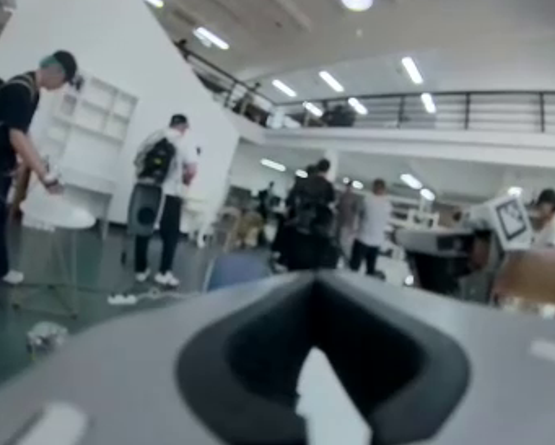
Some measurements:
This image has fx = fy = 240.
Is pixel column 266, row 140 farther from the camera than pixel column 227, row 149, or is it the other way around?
Pixel column 266, row 140, I'd say.
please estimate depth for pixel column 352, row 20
The depth is 4.6 metres.
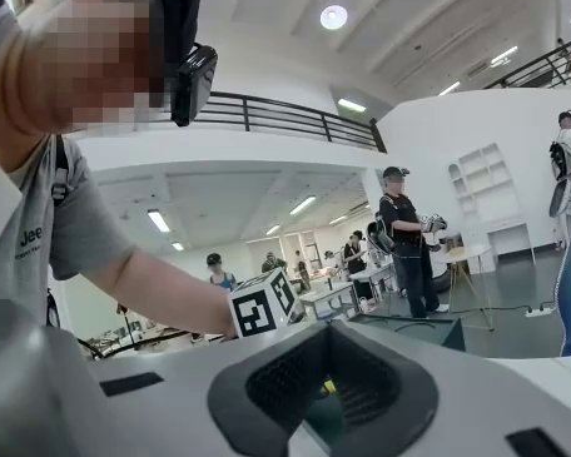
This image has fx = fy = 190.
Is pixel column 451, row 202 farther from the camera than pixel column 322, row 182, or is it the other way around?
Pixel column 322, row 182, I'd say.
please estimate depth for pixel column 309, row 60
The depth is 3.5 metres.
